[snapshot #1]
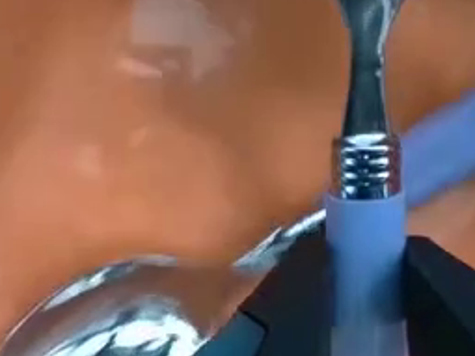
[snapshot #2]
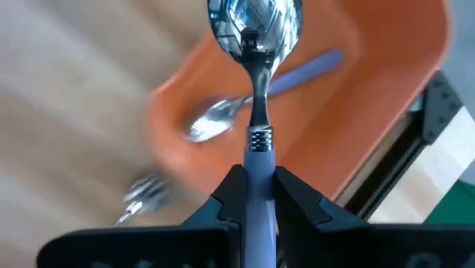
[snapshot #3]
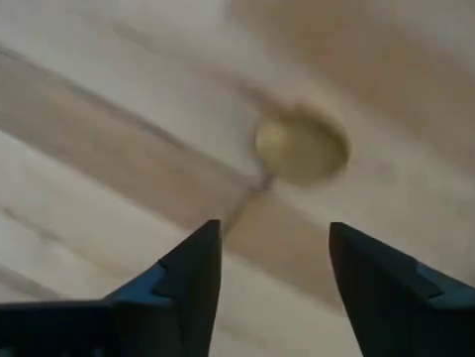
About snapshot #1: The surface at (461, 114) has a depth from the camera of 115 millimeters.
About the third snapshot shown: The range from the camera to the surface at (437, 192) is 138 millimeters.
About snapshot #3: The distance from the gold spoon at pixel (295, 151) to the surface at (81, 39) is 105 millimeters.
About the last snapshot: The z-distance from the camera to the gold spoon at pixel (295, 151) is 143 millimeters.
